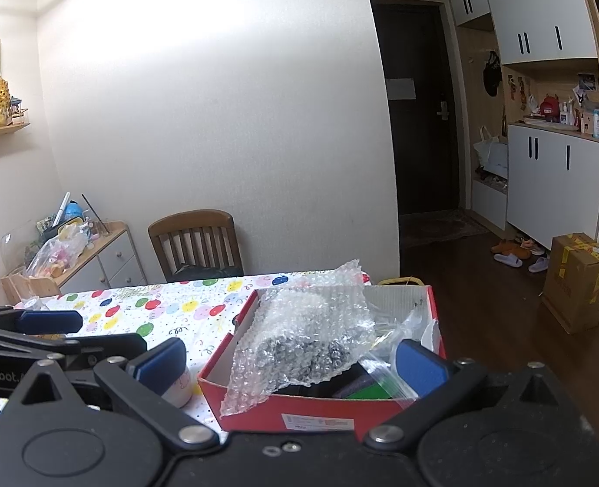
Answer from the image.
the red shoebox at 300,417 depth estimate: 0.31 m
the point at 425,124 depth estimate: 2.70 m
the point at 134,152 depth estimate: 1.29 m
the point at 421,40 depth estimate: 2.39 m
